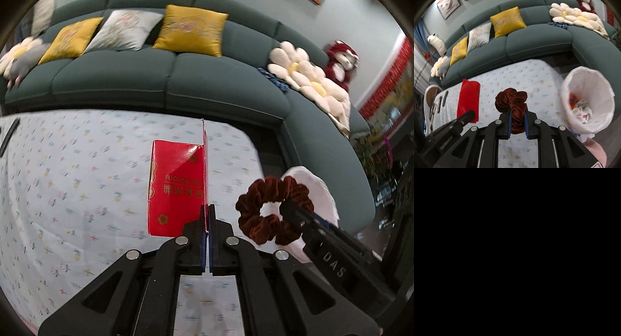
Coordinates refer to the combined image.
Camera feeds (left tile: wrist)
> Estimate depth: the red envelope at x=176, y=191.
13 centimetres
> Estimate depth: the spot at x=251, y=34.
89 centimetres
> Estimate depth: the spot at x=108, y=87.
58 centimetres
> Estimate depth: the spot at x=313, y=59.
102 centimetres
> Estimate depth: the spot at x=260, y=156.
105 centimetres
> Estimate depth: the spot at x=291, y=87.
98 centimetres
